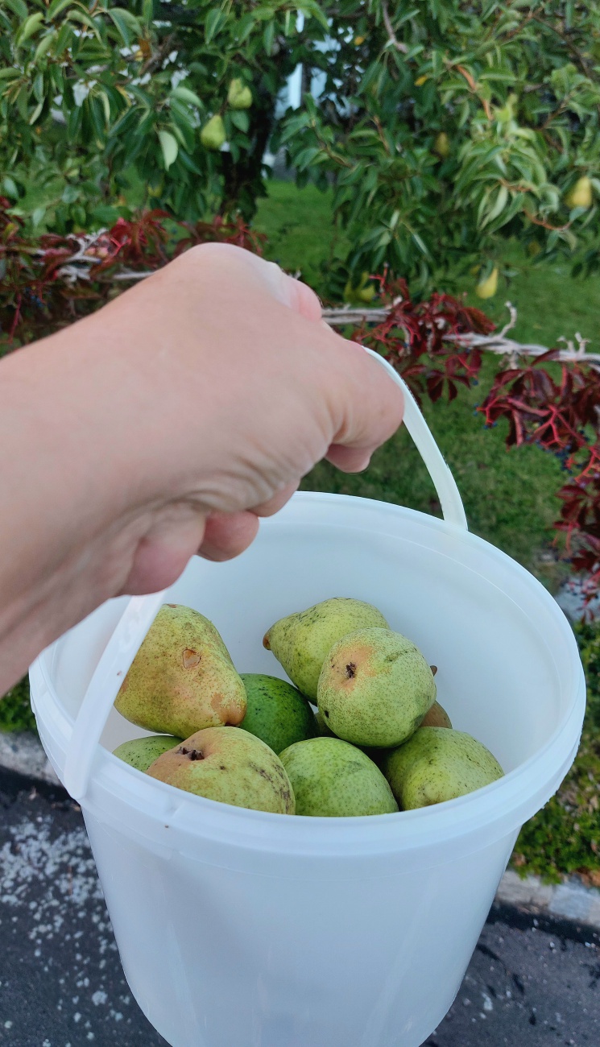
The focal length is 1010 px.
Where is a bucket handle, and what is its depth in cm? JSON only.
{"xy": [154, 601], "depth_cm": 41.0}
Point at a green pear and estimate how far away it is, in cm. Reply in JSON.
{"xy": [227, 770], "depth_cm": 44.2}
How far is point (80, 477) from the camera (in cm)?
31.4
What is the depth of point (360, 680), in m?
0.49
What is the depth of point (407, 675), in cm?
49.5
